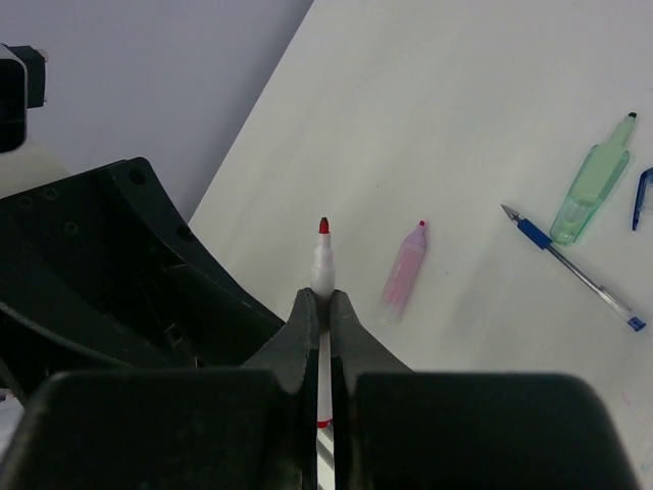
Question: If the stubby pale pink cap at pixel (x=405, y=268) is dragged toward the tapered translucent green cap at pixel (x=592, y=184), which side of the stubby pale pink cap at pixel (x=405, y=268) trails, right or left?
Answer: Left.

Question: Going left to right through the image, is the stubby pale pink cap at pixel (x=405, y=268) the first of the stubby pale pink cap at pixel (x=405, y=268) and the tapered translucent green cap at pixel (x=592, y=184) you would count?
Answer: Yes.

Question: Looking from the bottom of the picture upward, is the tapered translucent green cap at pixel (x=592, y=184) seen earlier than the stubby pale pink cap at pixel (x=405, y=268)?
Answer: No.

